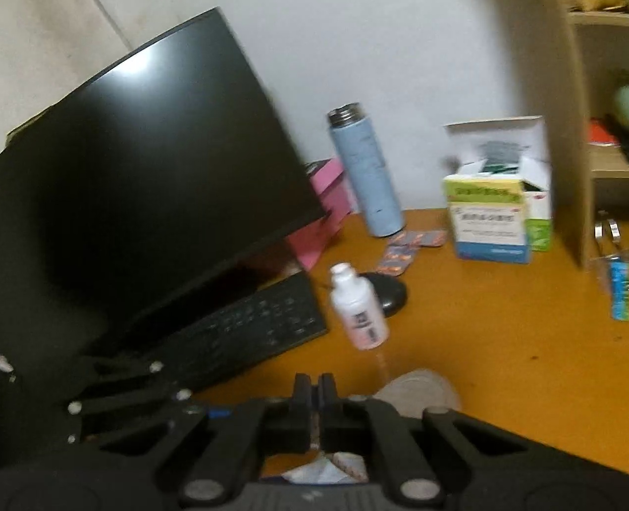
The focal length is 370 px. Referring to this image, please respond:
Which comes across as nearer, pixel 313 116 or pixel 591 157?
pixel 591 157

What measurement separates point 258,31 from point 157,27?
271 mm

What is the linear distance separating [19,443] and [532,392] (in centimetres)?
39.4

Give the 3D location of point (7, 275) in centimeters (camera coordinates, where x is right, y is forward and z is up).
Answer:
(-46.3, 41.6, -1.6)

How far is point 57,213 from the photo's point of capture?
418mm

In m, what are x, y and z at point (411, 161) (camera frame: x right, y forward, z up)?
(0.165, 0.609, 0.164)

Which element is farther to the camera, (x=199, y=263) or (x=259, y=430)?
(x=199, y=263)

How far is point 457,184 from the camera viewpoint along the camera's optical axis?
420mm

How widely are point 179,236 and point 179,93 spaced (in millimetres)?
188

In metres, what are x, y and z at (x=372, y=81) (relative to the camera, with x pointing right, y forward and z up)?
(0.093, 0.546, 0.282)

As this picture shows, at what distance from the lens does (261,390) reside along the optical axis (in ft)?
1.440

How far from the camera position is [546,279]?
39.2cm

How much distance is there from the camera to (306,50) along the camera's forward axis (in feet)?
1.832

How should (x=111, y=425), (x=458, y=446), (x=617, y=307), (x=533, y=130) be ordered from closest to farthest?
(x=458, y=446) → (x=111, y=425) → (x=617, y=307) → (x=533, y=130)

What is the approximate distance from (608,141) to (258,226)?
0.462 metres

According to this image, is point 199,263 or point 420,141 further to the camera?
point 420,141

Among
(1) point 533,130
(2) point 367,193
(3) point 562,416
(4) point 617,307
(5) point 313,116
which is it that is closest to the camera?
(3) point 562,416

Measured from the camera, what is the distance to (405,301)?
450 mm

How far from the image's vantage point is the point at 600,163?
11.78 inches

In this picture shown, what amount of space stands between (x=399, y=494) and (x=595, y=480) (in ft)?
0.127

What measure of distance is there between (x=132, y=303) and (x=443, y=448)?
1.595ft

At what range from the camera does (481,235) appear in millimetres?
442

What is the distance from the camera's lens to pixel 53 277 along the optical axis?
0.434 meters
